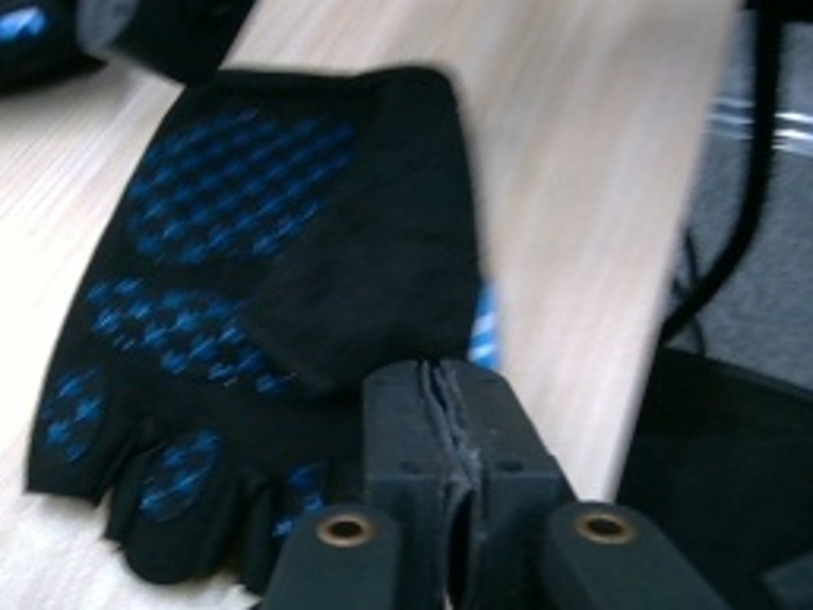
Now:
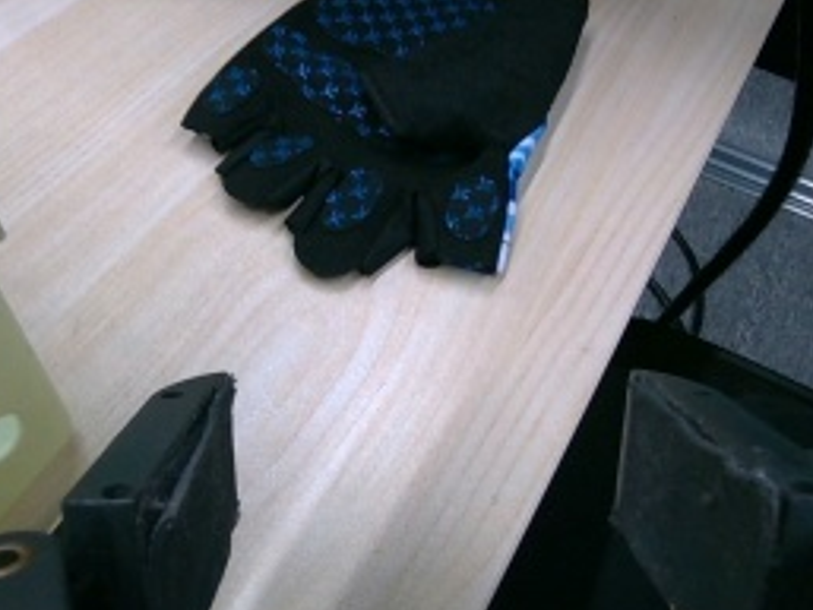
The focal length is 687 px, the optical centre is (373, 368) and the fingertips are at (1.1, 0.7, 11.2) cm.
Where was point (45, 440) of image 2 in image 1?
out of view
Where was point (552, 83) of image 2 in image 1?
[467, 218]
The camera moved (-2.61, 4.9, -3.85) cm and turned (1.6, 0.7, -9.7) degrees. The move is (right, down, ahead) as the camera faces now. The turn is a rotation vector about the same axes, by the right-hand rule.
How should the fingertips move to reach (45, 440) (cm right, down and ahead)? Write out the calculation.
In image 1: out of view, so can't triangulate
Depth ≈ 12.7 cm
Right of the camera = (x - centre x) * depth / focal length = (45 - 373) * 12.7 / 687 = -6.1 cm
Down from the camera = (y - centre y) * depth / focal length = (440 - 368) * 12.7 / 687 = 1.3 cm
Offset = (right, down, depth) - fingertips = (-6.1, 1.3, 12.7) - (1.1, 0.7, 11.2) = (-7.2, 0.6, 1.5) cm
Between the fingers? no
